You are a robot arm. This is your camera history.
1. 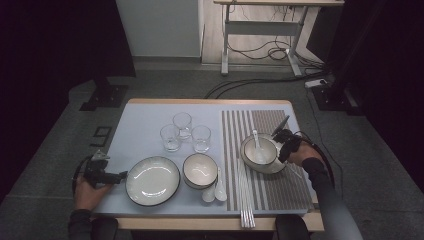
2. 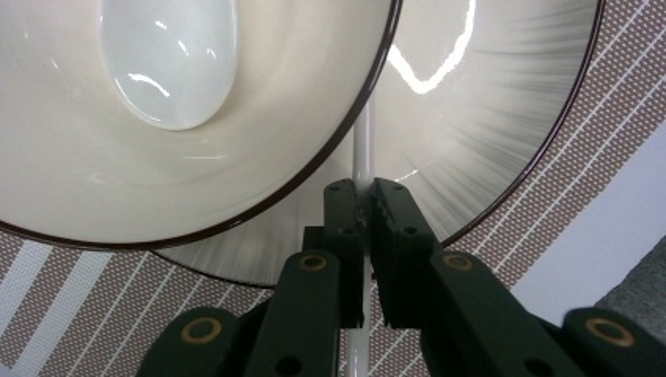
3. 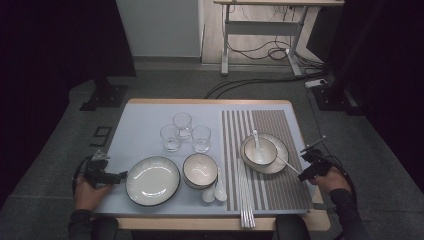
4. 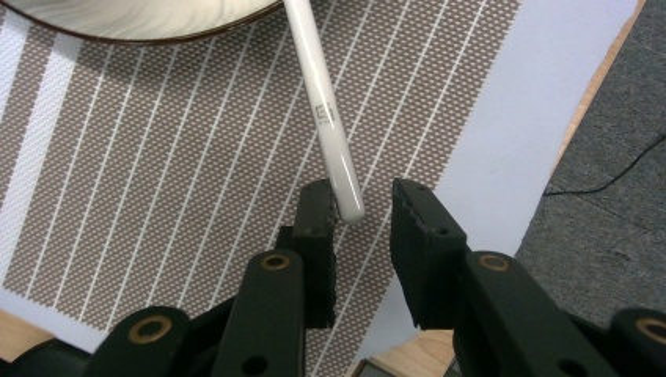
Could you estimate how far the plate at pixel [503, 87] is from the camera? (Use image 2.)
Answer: 12 cm
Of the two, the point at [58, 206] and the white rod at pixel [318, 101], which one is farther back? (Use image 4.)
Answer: The point at [58, 206]
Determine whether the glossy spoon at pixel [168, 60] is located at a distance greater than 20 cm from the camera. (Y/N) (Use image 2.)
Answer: N
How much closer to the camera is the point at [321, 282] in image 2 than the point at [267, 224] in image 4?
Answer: 7 cm
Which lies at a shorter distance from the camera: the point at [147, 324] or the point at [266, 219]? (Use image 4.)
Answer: The point at [147, 324]
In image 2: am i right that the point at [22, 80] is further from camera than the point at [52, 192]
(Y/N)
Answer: Y
